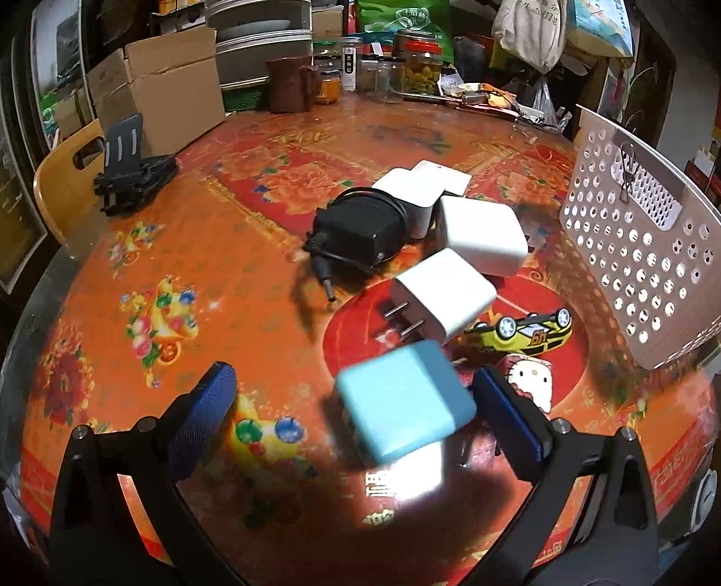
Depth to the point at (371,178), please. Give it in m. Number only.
0.262
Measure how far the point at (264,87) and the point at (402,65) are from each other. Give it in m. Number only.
0.289
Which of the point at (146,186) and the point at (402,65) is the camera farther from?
point at (402,65)
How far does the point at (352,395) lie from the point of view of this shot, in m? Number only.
0.097
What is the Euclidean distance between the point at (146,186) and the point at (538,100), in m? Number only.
1.093
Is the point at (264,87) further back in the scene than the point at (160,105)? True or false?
True.
